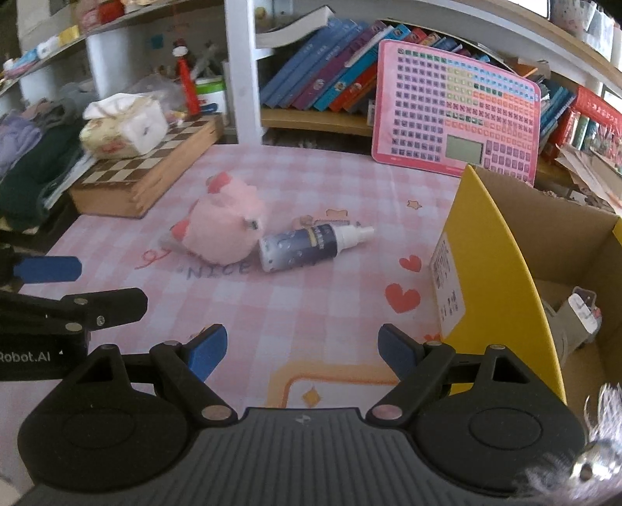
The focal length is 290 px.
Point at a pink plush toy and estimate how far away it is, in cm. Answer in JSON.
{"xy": [226, 230], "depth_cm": 23.9}
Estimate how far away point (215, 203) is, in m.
0.235
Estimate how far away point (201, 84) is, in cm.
48.6
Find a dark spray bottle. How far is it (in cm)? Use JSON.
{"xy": [307, 243], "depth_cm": 26.1}
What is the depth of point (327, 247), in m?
0.266
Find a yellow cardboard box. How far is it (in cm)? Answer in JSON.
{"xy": [502, 280], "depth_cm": 13.9}
